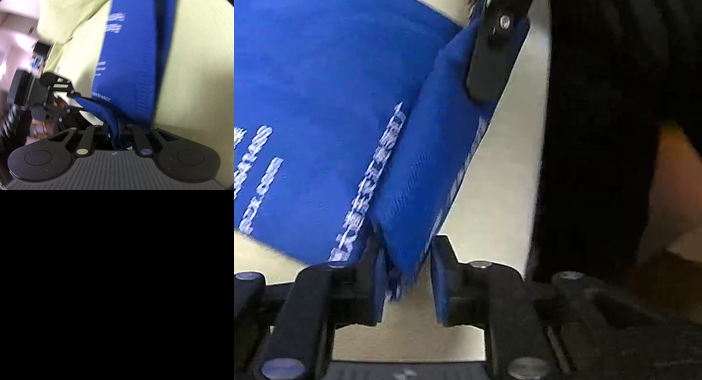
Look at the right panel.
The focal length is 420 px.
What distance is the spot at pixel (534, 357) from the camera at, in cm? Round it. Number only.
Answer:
7
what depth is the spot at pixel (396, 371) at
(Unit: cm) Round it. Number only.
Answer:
6
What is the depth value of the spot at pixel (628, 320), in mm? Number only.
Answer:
87
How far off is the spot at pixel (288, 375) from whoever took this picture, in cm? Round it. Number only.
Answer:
6
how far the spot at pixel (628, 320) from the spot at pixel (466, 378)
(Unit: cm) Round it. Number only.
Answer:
4
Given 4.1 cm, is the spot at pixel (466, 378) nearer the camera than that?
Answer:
no
